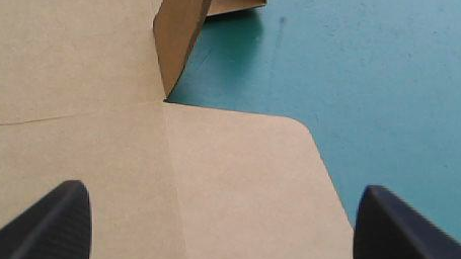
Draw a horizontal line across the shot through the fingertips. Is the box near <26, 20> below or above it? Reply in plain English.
The box near <26, 20> appears above the fingertips in the shot.
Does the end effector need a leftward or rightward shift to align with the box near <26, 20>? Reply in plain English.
Aligning the TCP with the box near <26, 20> requires a shift to the left.
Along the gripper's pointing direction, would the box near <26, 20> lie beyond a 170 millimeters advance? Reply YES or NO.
YES
